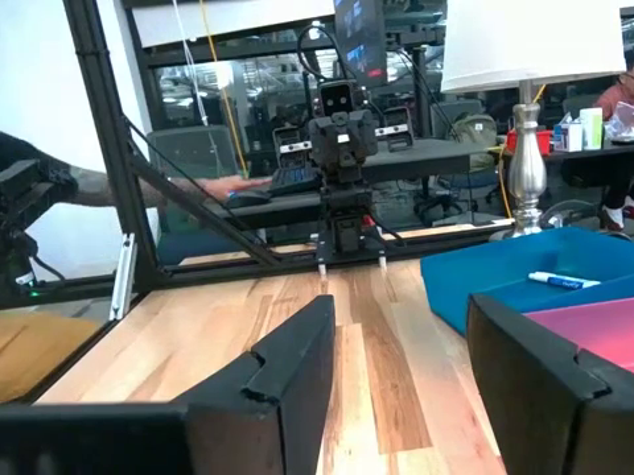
Question: I need to know which is nearer the camera, point (x=89, y=230) or point (x=241, y=257).
Answer: Point (x=241, y=257).

